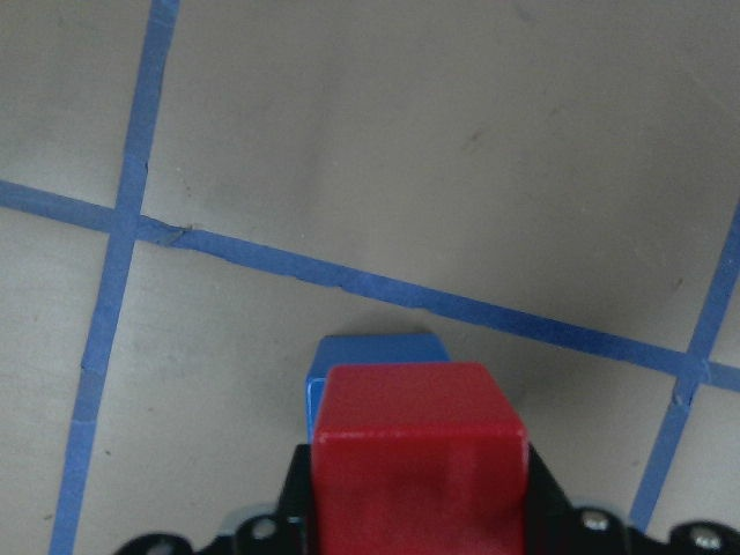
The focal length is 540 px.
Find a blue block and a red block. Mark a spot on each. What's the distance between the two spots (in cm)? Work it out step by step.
Blue block: at (414, 347), depth ≈ 20.1 cm
Red block: at (420, 451), depth ≈ 13.3 cm
Difference across the image ≈ 1.7 cm
Depth difference = 20.1 - 13.3 = 6.8 cm
Distance = √(difference across the image² + depth difference²) = √(1.7² + 6.8²) = 7.0 cm
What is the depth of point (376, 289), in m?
0.215
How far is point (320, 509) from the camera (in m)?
0.132
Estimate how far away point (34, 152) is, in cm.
20.5
